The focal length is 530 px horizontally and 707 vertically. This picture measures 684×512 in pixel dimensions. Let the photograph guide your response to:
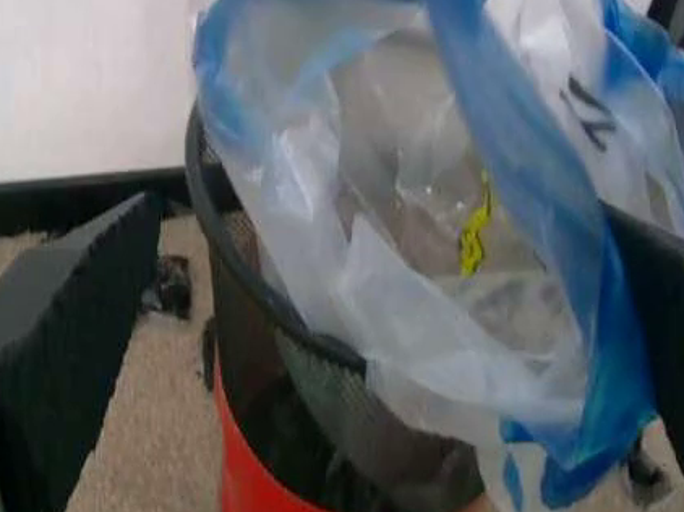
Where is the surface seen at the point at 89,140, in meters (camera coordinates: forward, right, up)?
(0.475, -0.232, 0.080)

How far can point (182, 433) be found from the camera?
0.458 metres

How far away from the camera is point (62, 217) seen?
0.537 meters

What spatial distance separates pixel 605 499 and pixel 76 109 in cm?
55.2

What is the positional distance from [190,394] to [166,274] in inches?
4.46

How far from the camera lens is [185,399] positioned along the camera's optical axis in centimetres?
47.7

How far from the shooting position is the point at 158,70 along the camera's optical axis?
46.5cm

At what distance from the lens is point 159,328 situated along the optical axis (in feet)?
1.679

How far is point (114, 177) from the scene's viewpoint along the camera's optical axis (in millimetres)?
522

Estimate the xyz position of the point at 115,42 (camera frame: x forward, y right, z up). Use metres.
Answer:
(0.441, -0.194, 0.138)

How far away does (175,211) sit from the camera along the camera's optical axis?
595 mm

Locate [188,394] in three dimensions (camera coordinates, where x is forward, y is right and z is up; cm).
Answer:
(48.1, -13.8, -9.4)

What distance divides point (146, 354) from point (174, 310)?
0.151 ft

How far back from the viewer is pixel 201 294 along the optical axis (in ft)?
1.794

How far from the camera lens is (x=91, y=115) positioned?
0.464 meters

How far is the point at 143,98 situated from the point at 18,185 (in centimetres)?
13.6
